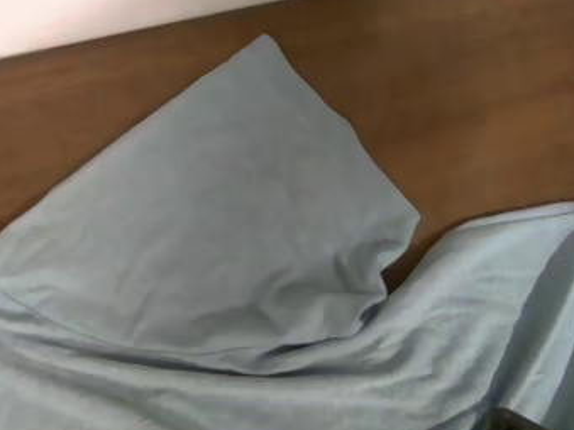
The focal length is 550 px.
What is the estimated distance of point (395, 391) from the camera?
338mm

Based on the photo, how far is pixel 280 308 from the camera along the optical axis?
0.327m

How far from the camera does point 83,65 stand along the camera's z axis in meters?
0.328

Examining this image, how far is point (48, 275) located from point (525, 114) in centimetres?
34.5

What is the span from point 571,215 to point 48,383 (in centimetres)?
36.1

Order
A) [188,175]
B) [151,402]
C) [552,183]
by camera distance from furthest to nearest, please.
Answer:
[552,183], [188,175], [151,402]

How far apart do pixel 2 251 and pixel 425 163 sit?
0.895 feet

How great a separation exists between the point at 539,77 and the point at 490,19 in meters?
0.056

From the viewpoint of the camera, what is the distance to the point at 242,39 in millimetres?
365

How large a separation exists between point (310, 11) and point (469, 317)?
0.229m

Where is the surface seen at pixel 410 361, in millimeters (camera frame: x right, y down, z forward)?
(75, 91, 346)

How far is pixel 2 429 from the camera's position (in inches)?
10.41

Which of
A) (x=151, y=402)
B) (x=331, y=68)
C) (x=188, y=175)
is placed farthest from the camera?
(x=331, y=68)

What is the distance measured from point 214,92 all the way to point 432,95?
155 mm

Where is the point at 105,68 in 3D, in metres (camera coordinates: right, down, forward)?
(-0.112, -0.090, 0.331)

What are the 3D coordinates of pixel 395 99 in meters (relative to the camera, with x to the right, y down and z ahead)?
(0.072, -0.078, 0.390)

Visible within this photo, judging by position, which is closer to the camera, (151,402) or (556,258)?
(151,402)

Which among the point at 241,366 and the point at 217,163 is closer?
the point at 241,366

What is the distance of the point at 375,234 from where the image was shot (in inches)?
14.14

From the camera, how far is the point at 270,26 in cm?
37.4

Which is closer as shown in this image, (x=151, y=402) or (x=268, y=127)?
(x=151, y=402)

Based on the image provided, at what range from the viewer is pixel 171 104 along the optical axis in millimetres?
337

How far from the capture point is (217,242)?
1.069ft
